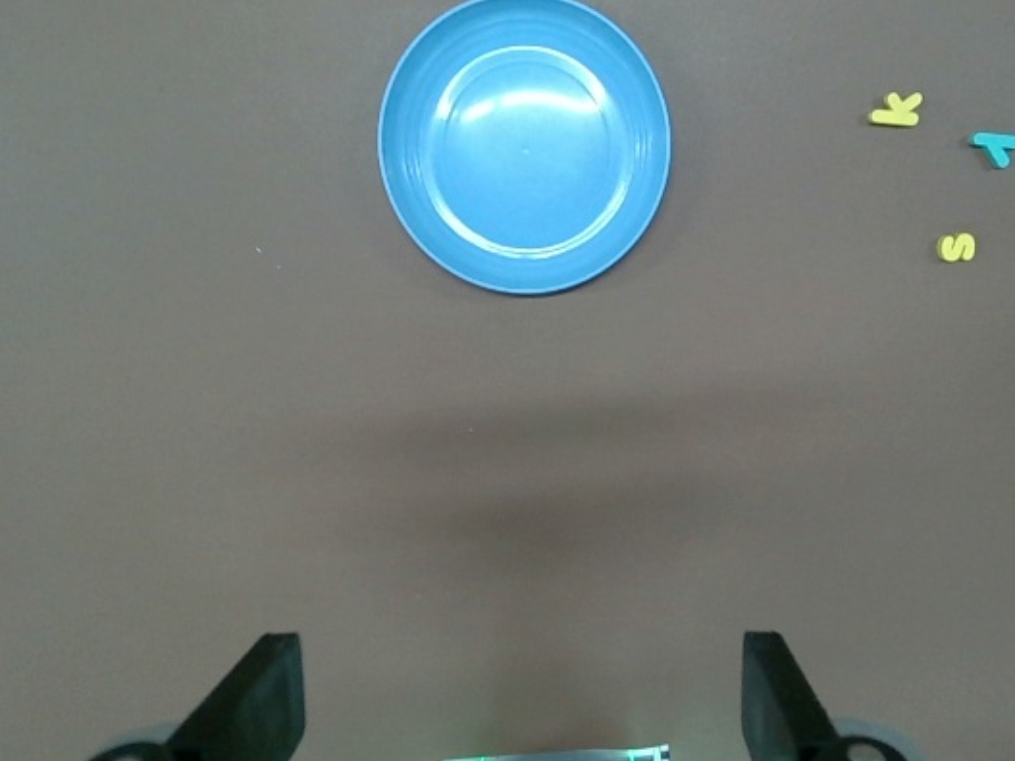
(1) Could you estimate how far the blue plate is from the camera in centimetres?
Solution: The depth of the blue plate is 51.3 cm.
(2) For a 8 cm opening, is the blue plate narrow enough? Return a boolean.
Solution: false
